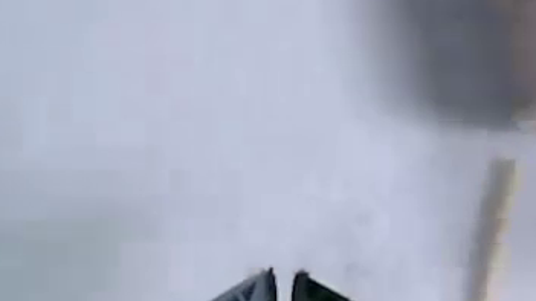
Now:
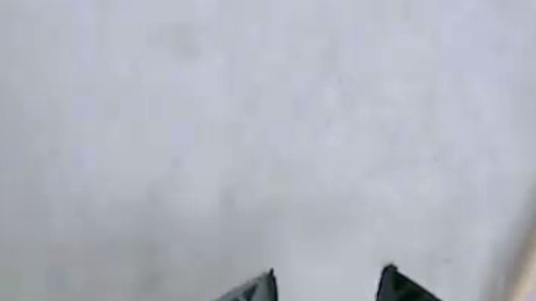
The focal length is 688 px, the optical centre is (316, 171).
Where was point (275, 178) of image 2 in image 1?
out of view
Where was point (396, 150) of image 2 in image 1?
out of view
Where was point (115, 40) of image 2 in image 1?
out of view
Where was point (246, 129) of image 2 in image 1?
out of view
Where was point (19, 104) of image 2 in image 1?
out of view
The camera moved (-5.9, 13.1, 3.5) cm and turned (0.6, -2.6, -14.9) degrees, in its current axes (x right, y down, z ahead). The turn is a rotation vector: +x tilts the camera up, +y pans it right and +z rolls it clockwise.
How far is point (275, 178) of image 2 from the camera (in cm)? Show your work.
In image 1: out of view, so can't triangulate
Depth ≈ 18.0 cm
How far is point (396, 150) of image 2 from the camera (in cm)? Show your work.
In image 1: out of view, so can't triangulate
Depth ≈ 17.7 cm
